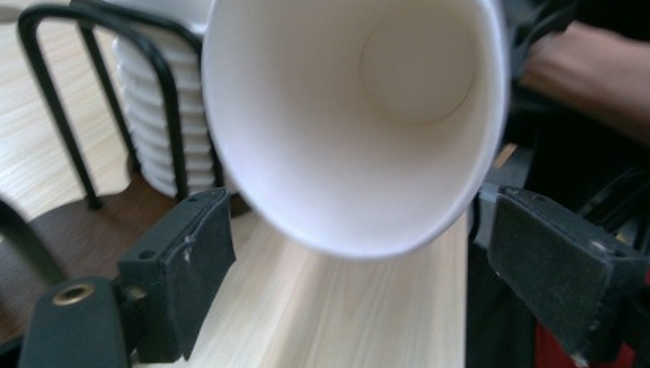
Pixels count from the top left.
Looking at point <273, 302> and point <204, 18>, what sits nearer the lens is point <204, 18>.
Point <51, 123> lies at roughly 264 mm from the camera.
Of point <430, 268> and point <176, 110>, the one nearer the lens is point <176, 110>.
